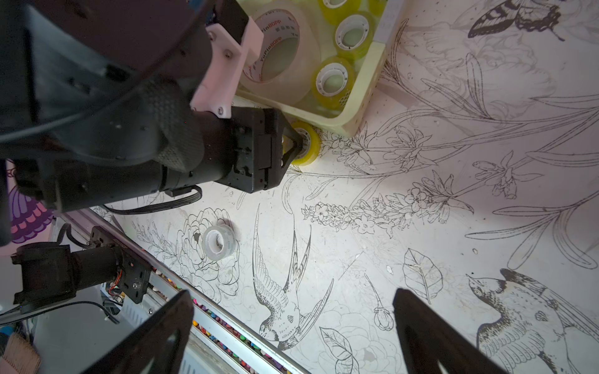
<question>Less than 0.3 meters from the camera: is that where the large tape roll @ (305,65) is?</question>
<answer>yep</answer>
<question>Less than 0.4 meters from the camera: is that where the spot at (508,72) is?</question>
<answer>yep</answer>
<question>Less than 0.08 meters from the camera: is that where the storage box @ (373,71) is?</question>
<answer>nope</answer>
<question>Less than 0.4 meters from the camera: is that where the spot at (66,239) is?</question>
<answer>nope</answer>
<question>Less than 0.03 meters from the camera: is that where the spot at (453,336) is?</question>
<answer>nope</answer>
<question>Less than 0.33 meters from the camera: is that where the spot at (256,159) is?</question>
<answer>yep</answer>
